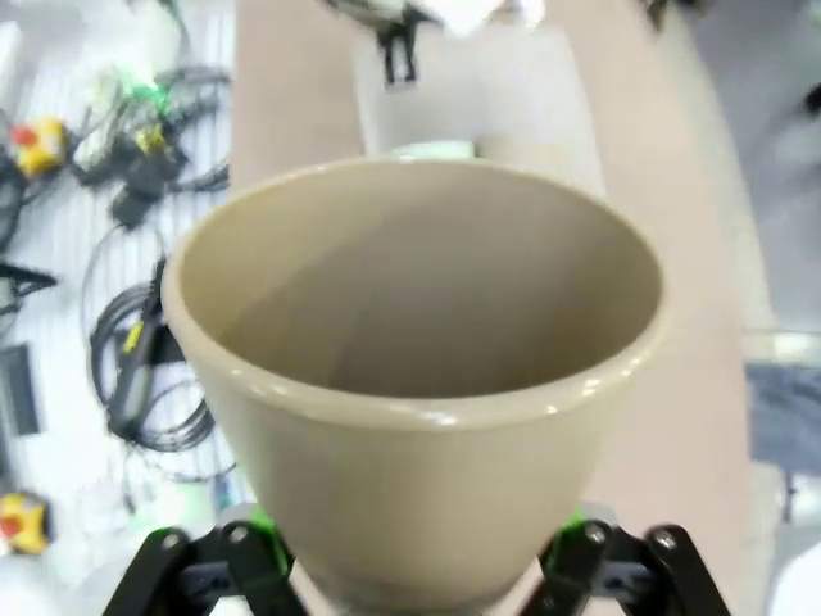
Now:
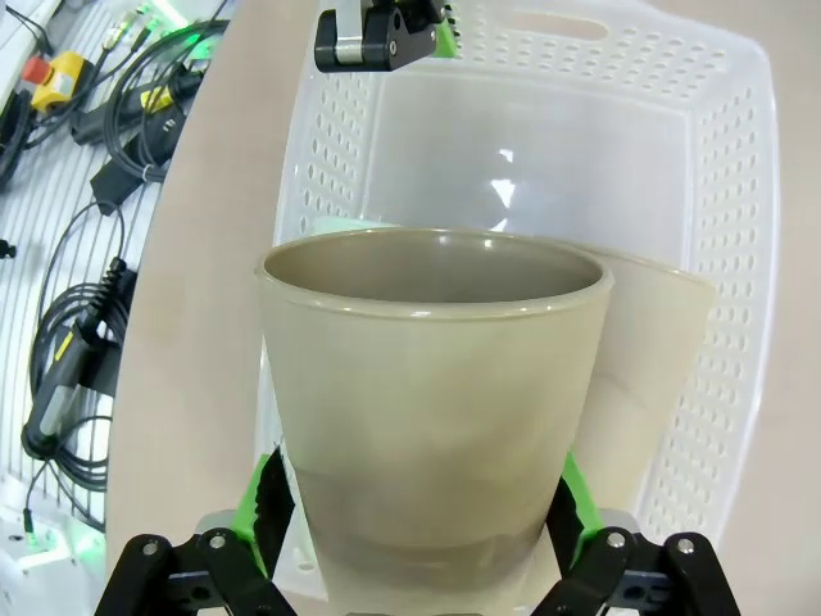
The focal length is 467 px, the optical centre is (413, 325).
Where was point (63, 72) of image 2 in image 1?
[47, 131]
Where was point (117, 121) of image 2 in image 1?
[120, 157]
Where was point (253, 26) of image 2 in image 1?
[251, 65]
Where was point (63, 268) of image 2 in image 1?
[97, 290]
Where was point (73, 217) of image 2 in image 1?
[94, 247]
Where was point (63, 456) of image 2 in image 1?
[145, 434]
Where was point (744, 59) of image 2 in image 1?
[549, 36]
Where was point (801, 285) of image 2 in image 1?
[616, 138]
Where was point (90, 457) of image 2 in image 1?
[172, 424]
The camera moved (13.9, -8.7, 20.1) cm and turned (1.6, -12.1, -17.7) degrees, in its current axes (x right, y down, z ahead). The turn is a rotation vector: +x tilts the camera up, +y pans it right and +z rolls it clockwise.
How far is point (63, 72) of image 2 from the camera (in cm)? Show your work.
In image 1: (47, 131)
Lens distortion: too large to triangulate
Depth ≈ 44.0 cm
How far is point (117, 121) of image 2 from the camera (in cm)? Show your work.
In image 1: (120, 157)
Lens distortion: too large to triangulate
Depth ≈ 43.4 cm
